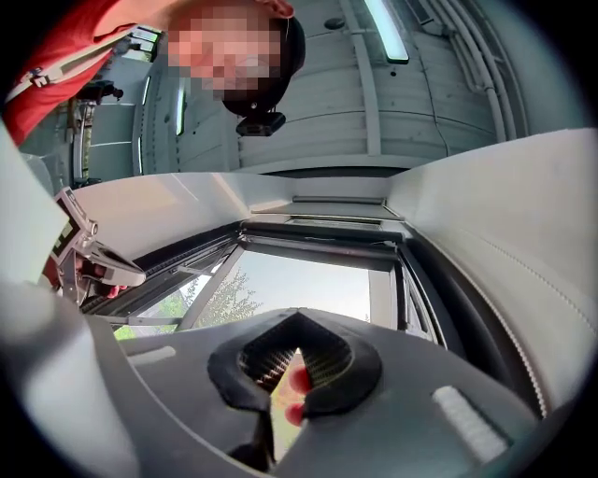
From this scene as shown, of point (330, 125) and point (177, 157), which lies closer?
point (330, 125)

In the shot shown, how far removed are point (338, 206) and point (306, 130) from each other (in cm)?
104.5

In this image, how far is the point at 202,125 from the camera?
1847 mm

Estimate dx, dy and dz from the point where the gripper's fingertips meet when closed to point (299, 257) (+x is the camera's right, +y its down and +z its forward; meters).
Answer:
(0.019, 0.016, 0.447)

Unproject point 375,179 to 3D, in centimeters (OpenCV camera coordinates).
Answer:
(60.2, -45.9, 95.9)

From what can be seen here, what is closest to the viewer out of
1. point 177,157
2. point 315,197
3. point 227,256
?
point 227,256

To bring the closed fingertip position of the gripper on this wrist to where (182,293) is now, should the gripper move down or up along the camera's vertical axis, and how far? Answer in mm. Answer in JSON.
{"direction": "down", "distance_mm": 149}

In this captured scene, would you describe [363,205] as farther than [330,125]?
No

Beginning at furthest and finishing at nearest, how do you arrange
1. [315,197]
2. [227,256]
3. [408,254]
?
[315,197] > [227,256] > [408,254]

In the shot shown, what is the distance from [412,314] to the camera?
257mm

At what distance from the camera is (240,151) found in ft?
5.711

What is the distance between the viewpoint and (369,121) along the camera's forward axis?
900 millimetres

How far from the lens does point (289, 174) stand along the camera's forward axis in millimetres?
1389

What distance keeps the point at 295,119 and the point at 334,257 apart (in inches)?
64.52

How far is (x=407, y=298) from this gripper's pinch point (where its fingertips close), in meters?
0.369

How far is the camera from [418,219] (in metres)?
0.406

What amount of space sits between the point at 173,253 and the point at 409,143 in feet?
5.830

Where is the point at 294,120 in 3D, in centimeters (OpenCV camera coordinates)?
(-1.7, -133.2, 132.1)

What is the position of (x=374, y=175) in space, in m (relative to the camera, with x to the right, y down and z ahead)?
(0.666, -0.553, 1.067)

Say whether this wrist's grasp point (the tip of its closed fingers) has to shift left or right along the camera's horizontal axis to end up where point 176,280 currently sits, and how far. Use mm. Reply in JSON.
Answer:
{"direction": "left", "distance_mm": 417}

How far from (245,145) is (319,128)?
103.3 centimetres

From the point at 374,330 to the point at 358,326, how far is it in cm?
1.0

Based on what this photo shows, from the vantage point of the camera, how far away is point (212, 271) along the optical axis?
54.4 centimetres

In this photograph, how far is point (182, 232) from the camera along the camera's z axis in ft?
1.410

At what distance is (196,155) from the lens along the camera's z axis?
2.127 meters

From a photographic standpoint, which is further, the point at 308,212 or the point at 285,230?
the point at 308,212

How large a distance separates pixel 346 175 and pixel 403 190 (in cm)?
69.4
